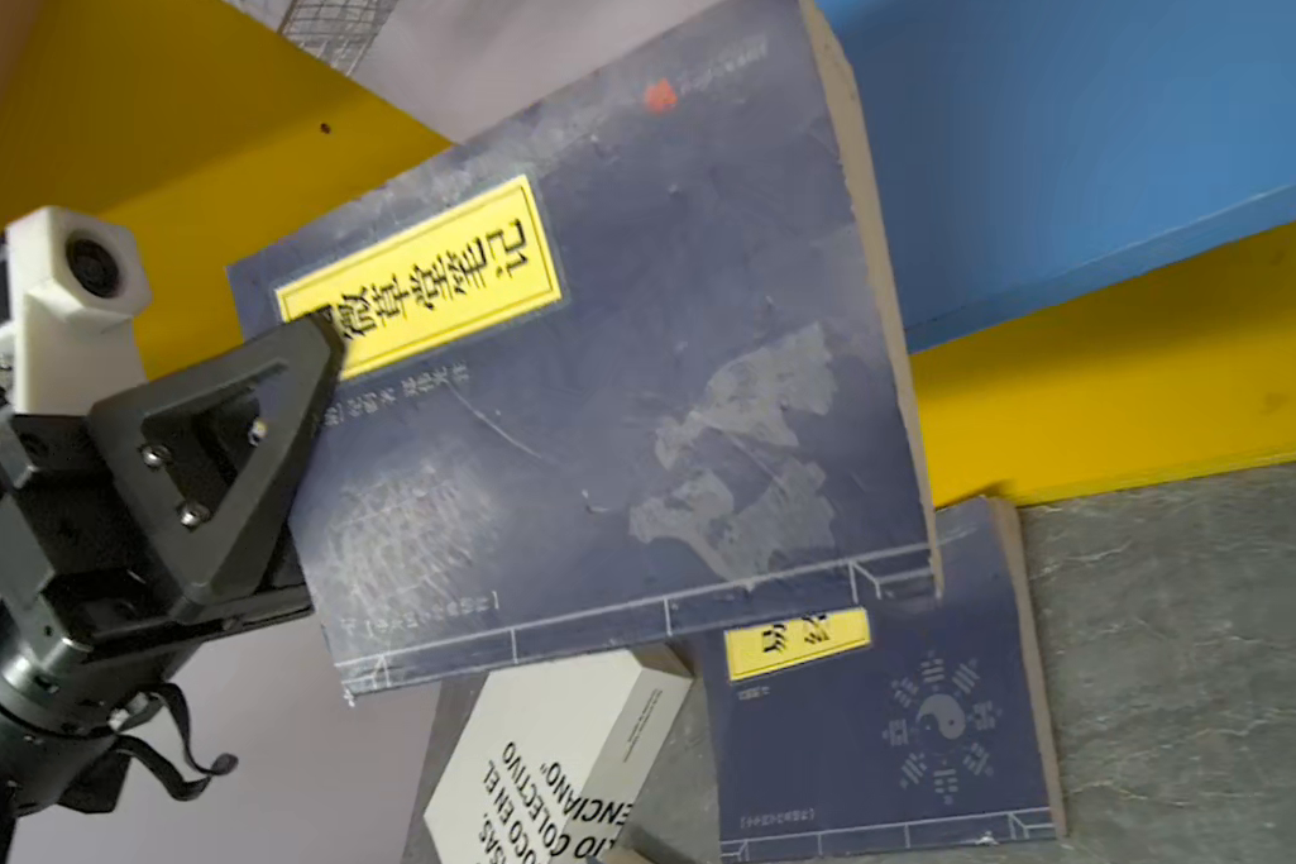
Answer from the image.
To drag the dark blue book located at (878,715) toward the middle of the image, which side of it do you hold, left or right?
left
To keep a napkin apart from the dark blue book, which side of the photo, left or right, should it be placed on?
left
